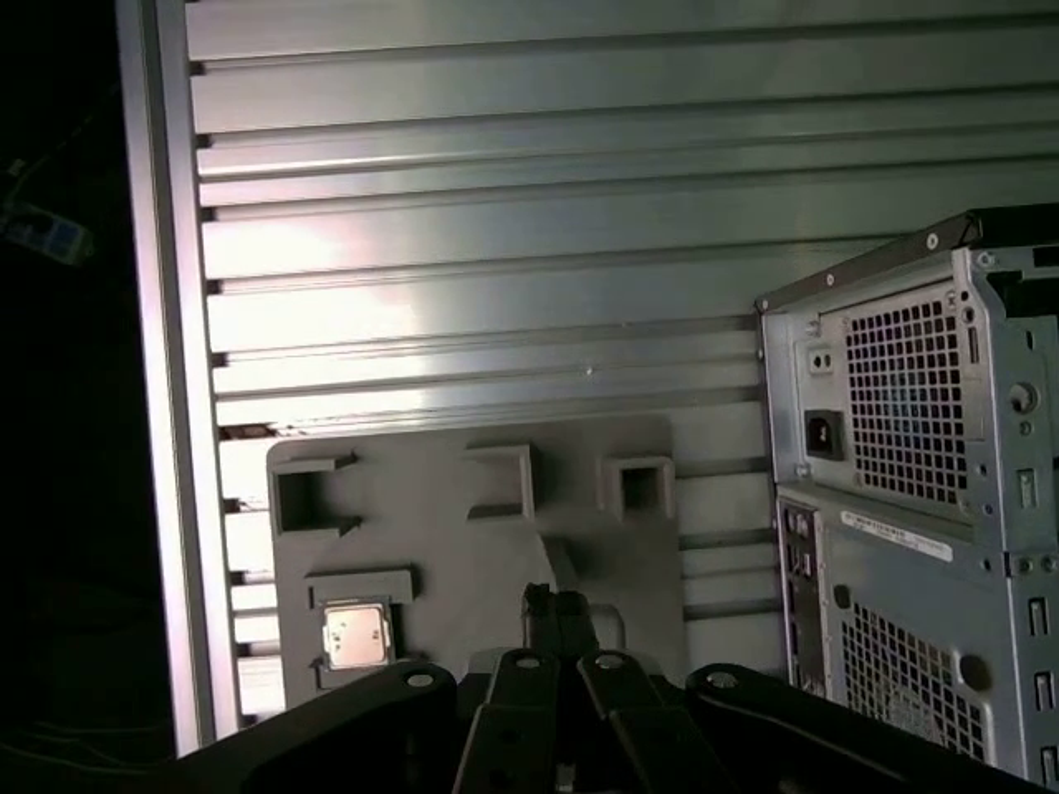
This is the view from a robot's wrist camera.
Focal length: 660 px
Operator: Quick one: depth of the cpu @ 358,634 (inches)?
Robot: It's about 13.4 inches away.
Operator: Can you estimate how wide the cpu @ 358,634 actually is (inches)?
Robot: Looks like 1.4 inches.
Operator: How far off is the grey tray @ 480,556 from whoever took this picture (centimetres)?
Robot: The depth is 35.4 centimetres.
